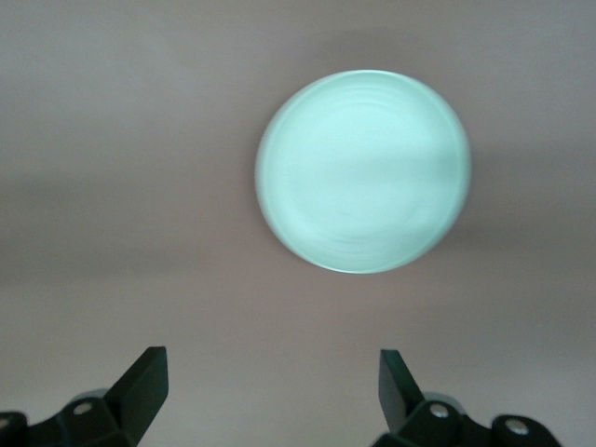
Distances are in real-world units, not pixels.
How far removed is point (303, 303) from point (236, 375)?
0.496 feet

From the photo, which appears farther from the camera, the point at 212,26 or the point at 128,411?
the point at 212,26

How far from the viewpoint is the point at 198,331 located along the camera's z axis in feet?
1.604

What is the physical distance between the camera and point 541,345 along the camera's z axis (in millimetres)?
474

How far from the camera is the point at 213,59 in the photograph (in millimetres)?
385

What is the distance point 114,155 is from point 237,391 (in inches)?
14.14

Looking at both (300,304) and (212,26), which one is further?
(300,304)

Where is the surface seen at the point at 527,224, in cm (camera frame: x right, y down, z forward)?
(27.1, 0.0, 42.6)

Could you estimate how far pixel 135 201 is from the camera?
0.438 metres

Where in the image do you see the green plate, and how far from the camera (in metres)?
[363,171], 0.410 metres

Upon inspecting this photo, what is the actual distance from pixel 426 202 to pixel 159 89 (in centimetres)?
32.6

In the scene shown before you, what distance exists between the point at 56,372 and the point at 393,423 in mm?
572

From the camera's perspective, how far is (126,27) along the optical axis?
37.9cm

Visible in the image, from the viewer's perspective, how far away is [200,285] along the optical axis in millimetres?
468

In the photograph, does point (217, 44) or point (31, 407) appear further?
point (31, 407)

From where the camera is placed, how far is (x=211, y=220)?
1.448 ft

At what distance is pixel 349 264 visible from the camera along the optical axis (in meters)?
0.432

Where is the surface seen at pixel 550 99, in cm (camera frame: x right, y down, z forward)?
(26.9, -13.5, 38.4)
